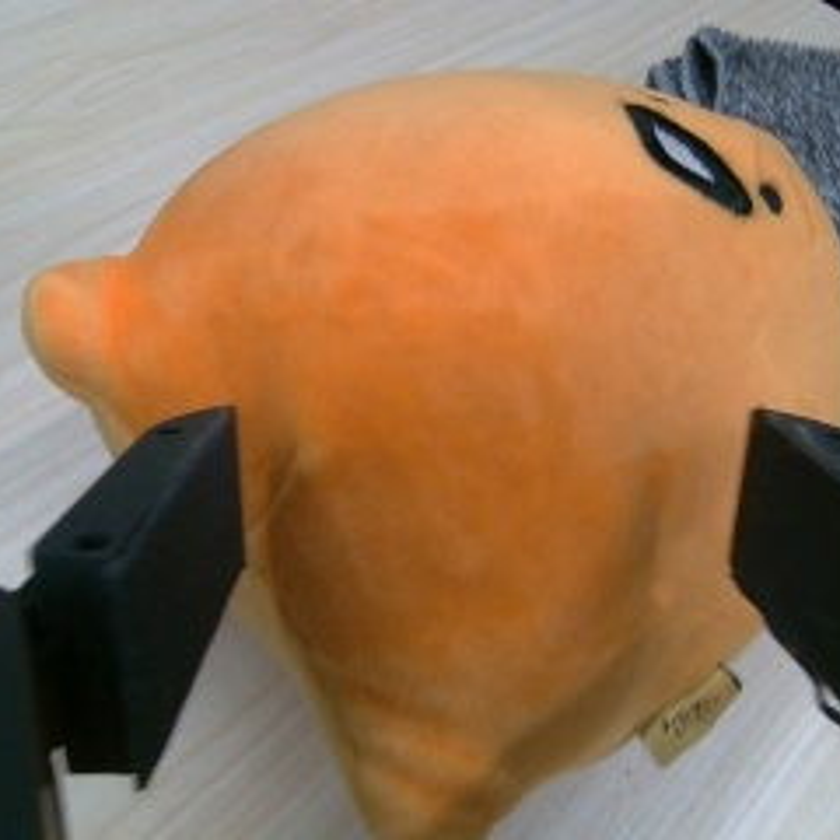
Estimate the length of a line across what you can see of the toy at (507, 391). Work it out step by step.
Actual span ≈ 11.0 cm
Opposite edges: (309, 109), (706, 673)
Span in the image = √((706 - 309)² + (673 - 109)²) = 690 px
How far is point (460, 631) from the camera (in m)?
0.099
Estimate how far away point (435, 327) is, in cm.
9.8
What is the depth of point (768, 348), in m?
0.118
